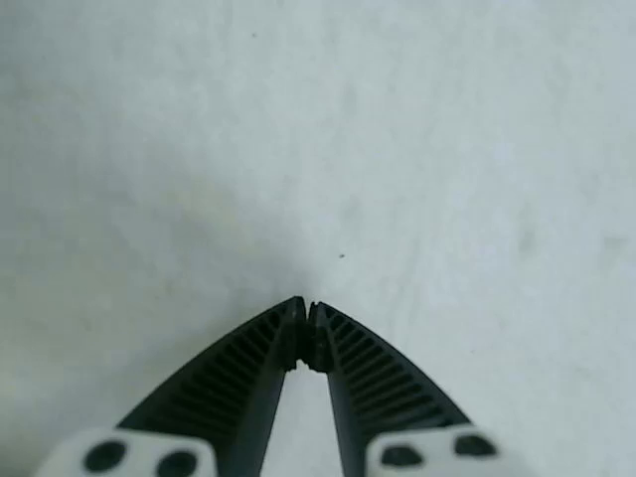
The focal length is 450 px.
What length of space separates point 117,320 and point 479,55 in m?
0.14

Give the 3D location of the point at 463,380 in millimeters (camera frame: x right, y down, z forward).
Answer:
(51, 53, 169)

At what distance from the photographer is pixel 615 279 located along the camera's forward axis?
18.3 cm

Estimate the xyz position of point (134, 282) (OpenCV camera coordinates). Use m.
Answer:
(-0.055, 0.013, 0.128)

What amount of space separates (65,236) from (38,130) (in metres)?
0.03

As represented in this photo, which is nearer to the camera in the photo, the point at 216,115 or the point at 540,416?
the point at 216,115

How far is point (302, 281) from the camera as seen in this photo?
14.2 centimetres

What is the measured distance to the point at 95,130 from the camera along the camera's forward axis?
4.75 inches

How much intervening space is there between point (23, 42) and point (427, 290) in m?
0.14

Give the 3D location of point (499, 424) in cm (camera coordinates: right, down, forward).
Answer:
(6.6, 7.1, 17.3)

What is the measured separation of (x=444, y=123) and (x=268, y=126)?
0.194 ft

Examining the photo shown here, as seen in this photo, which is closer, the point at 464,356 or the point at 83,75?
the point at 83,75

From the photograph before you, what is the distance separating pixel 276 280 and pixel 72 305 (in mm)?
57

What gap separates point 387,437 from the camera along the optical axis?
0.08m

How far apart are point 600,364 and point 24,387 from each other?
0.683ft

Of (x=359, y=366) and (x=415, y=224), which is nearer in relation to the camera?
(x=359, y=366)

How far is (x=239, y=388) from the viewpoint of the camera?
9.4cm

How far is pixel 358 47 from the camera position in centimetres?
14.0

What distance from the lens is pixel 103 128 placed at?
121 millimetres

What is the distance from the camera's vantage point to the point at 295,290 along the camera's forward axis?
0.14m

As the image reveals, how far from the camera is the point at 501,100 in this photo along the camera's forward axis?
0.520 ft
